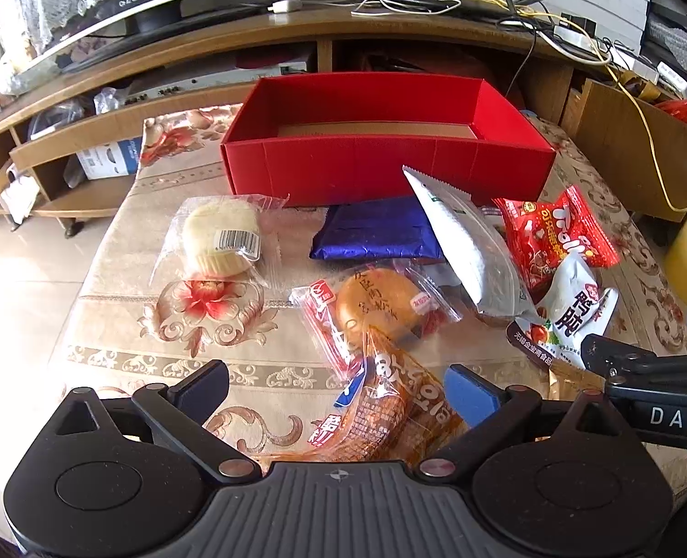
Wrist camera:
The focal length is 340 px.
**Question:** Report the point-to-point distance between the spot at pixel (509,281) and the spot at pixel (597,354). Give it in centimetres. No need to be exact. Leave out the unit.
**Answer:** 7

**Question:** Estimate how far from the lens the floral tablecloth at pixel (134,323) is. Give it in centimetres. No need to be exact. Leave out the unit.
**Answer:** 22

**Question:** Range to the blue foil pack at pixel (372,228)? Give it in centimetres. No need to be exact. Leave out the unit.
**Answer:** 24

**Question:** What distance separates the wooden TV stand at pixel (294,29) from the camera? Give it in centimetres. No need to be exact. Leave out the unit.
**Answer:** 34

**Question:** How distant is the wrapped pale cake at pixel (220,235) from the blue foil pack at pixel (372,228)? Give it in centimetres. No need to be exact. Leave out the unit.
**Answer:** 11

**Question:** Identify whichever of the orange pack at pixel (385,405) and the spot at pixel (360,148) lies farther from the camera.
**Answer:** spot at pixel (360,148)

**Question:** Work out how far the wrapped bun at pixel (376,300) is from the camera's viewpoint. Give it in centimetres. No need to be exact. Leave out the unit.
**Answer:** 20

